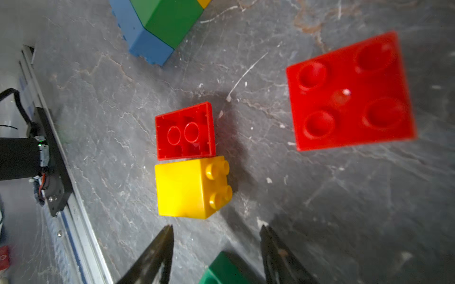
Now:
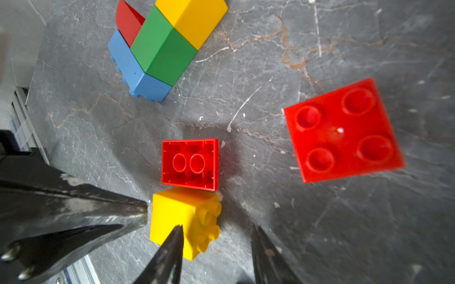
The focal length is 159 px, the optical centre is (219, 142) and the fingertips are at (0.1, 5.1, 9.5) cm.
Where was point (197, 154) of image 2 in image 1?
[191, 122]
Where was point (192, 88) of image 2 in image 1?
[194, 52]
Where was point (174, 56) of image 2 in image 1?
[177, 11]
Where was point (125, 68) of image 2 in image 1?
[124, 22]
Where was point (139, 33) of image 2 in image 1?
out of view
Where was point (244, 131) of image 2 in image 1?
[245, 101]
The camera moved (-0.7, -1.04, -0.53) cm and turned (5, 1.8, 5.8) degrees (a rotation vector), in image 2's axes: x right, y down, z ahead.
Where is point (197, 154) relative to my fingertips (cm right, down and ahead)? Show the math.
Same point in image 1: (191, 122)
Lens distortion: small, but non-square pixels can throw off triangulation
Depth: about 11.0 cm
Right of the camera = (x - centre x) * depth / focal length = (197 - 219) * 11.0 / 159 = -1.5 cm
Down from the camera = (y - centre y) * depth / focal length = (154 - 142) * 11.0 / 159 = 0.8 cm
From the fingertips = (right, down, depth) - fingertips = (-1.5, 0.8, 11.0) - (0.1, 5.1, 9.5) = (-1.6, -4.3, 1.5) cm
Between the fingers? no
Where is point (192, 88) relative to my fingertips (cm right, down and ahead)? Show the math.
Same point in image 1: (194, 52)
Lens distortion: small, but non-square pixels can throw off triangulation
Depth: about 14.2 cm
Right of the camera: about -2.4 cm
Down from the camera: about -4.5 cm
From the fingertips = (right, down, depth) - fingertips = (-2.4, -4.5, 14.2) - (0.1, 5.1, 9.5) = (-2.5, -9.6, 4.7) cm
Between the fingers? no
